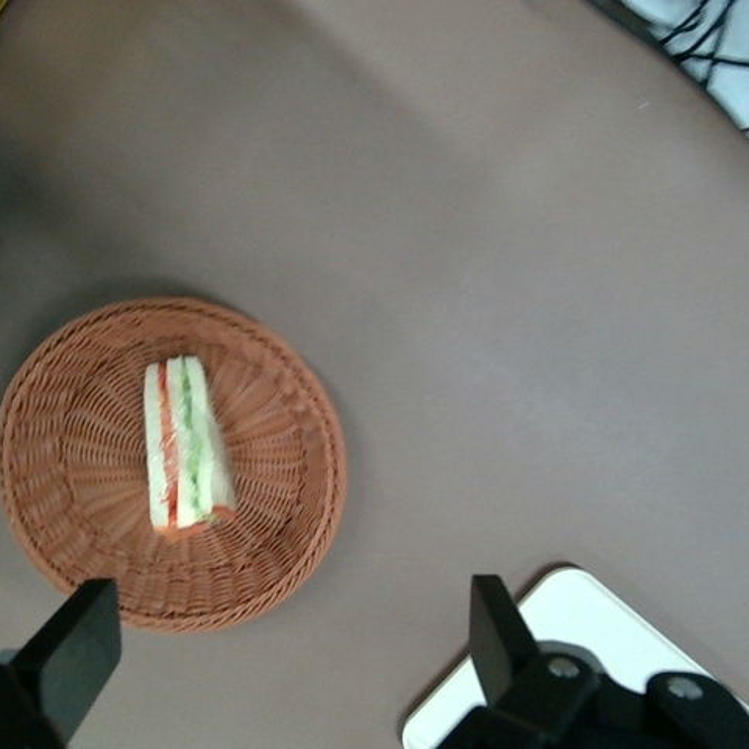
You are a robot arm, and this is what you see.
The width of the sandwich at x=184, y=443 is 5.6 cm.
The nearer to the camera, of the sandwich at x=184, y=443 and the round reddish-brown basket at x=60, y=468, is the sandwich.
Looking through the camera, the beige tray at x=593, y=617 is about 60.6 cm away.
